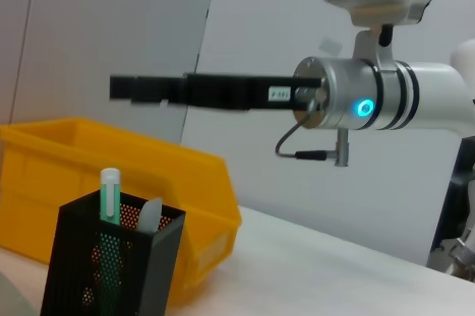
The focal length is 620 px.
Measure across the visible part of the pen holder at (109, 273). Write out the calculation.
Real size: about 9.2 cm
Opposite edges: (49, 270), (166, 295)
Size in the image = sqrt((166 - 49)^2 + (295 - 270)^2) = 120 px
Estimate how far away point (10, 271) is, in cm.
56.7
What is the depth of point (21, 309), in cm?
40.5
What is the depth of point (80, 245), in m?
0.427
